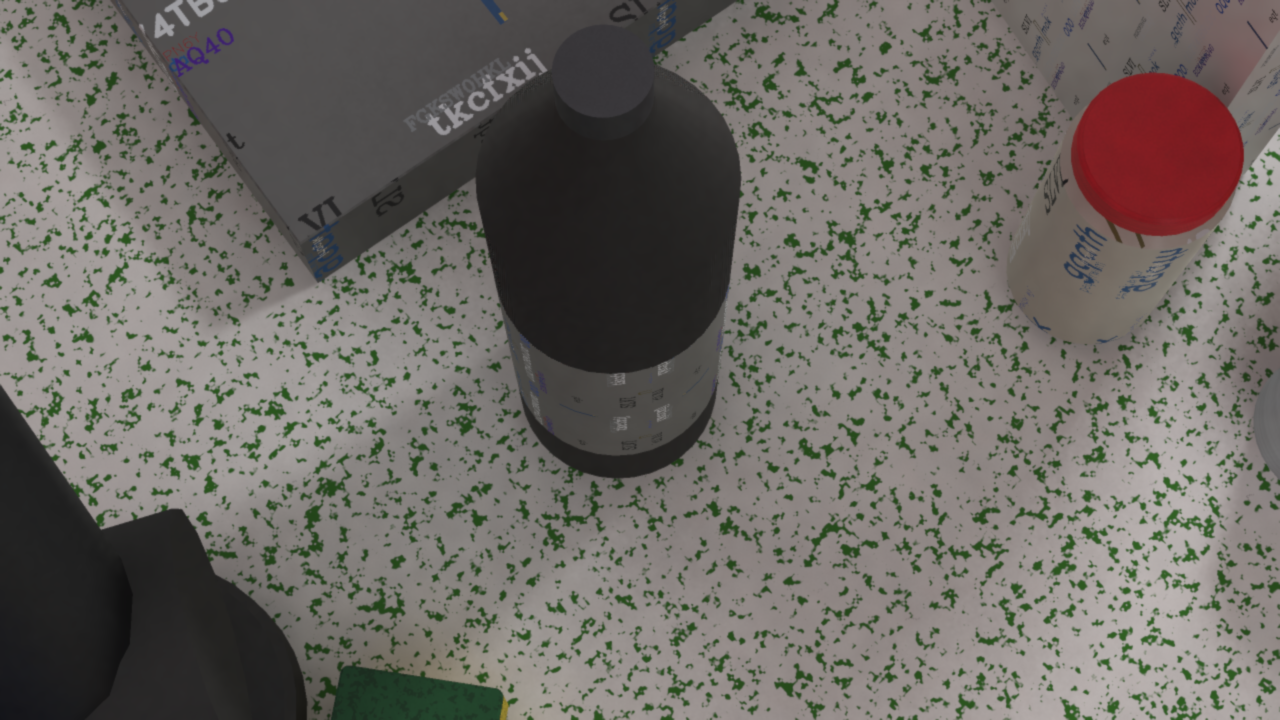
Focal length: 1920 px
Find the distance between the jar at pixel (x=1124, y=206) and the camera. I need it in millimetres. about 725 millimetres
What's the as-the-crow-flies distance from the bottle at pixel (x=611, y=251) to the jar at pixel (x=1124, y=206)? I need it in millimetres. about 228 millimetres
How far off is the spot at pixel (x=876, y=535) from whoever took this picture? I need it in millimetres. about 833 millimetres
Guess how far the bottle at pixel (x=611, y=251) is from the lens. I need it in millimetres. about 605 millimetres
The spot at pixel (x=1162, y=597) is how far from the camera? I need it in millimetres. about 825 millimetres
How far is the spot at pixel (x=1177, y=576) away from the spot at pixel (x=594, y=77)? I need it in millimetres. about 405 millimetres
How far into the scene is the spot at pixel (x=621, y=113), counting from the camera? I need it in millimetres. about 554 millimetres
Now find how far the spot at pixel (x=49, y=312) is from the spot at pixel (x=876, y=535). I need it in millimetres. about 384 millimetres
